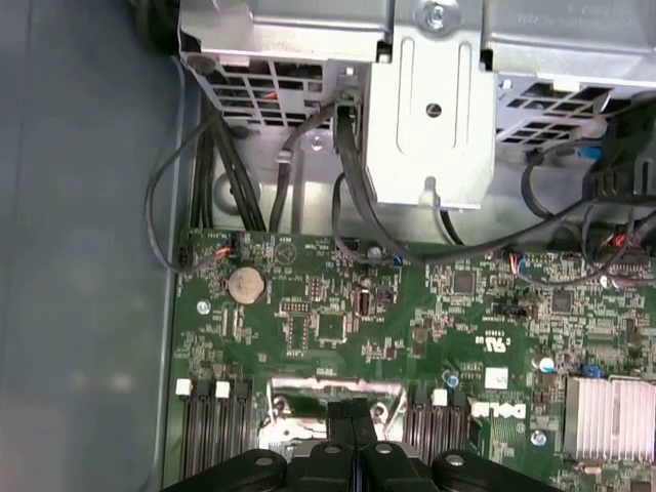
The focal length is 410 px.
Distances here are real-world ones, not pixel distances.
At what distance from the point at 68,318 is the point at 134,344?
58 mm

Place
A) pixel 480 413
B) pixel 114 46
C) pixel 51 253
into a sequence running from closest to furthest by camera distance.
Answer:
pixel 51 253, pixel 114 46, pixel 480 413

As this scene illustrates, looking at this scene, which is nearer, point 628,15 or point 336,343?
point 628,15

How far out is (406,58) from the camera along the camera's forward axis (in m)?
0.151

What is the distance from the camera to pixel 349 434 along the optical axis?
0.124 metres

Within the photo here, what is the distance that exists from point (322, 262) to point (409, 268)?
0.050 m

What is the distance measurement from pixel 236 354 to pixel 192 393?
0.030 meters

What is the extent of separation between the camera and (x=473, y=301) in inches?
9.14

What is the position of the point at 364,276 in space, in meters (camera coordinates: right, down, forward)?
(0.022, 0.015, 0.231)

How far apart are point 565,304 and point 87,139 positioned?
0.249 metres

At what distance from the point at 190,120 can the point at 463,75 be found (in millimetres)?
149

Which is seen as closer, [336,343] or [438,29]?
[438,29]

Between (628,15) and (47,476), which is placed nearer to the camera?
(47,476)

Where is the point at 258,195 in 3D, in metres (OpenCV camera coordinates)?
(-0.041, -0.033, 0.248)

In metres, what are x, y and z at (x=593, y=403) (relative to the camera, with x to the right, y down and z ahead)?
(0.148, 0.085, 0.222)

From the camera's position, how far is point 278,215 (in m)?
0.242

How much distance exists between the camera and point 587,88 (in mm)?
163

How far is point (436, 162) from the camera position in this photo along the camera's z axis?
15.1cm

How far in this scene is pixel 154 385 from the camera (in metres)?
0.213

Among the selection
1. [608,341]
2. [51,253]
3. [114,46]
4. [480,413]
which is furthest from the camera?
[608,341]

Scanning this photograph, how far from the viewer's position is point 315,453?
0.102 meters

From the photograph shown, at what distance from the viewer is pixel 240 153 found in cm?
24.9

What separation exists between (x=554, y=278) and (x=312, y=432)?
16.3cm
